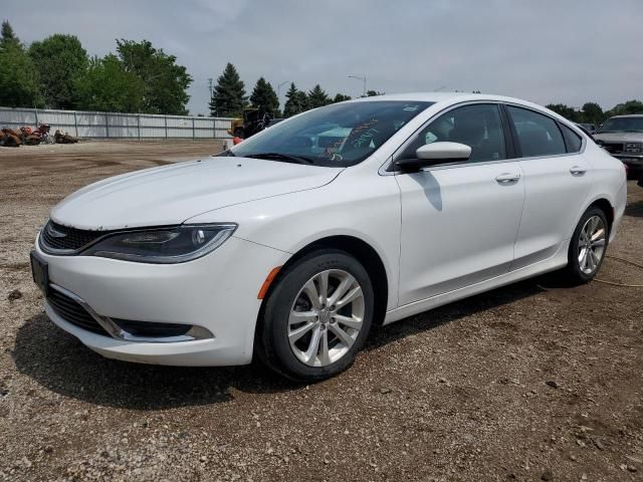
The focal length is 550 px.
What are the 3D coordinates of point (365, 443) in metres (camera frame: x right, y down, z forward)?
(0.19, 0.90, 2.44)

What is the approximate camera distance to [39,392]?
2.78 m

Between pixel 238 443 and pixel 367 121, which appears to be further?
pixel 367 121

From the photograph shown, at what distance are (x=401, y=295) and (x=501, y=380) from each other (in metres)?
0.72

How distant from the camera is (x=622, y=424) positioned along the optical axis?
2.64 m

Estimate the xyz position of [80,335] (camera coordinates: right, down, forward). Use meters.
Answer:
(-1.16, 0.46, 2.64)

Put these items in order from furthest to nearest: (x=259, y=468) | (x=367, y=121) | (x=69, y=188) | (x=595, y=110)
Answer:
1. (x=595, y=110)
2. (x=69, y=188)
3. (x=367, y=121)
4. (x=259, y=468)

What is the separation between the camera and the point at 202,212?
2.51m

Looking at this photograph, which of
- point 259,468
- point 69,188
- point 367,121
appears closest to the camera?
point 259,468

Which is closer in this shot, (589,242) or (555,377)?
(555,377)

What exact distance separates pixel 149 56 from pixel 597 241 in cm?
6046

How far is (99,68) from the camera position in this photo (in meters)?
50.4

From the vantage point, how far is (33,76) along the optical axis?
4997 cm

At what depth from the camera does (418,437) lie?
2502 millimetres

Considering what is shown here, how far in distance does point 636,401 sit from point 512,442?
0.88m

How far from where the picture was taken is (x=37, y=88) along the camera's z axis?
51406mm

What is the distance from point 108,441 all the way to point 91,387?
1.69 ft

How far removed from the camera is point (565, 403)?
2.82 metres

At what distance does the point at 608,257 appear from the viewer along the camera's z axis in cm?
583

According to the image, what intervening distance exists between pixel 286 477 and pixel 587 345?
7.58 feet

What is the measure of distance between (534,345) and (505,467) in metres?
1.39

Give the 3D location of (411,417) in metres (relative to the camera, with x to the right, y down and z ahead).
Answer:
(0.44, 0.85, 2.66)

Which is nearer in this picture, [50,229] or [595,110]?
[50,229]
